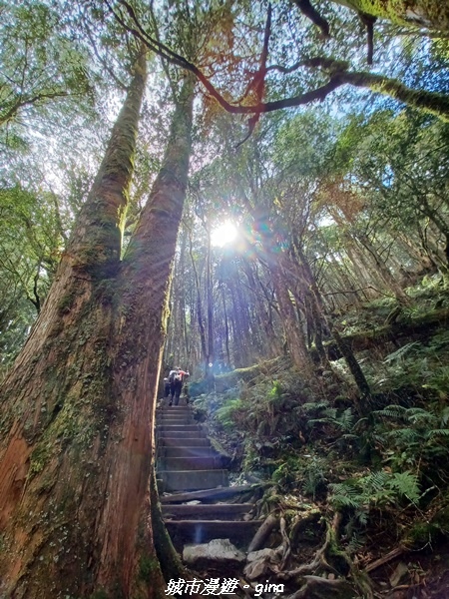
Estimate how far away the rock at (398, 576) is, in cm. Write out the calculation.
Endpoints: (406, 564), (391, 586)
Physical span ≈ 21.5 cm
Span in the image = sqrt((406 - 391)^2 + (586 - 564)^2) = 27 px
Focal length ≈ 260 px
Depth = focal length * physical span / span in the image = 260 * 21.5 / 27 = 207.0 cm
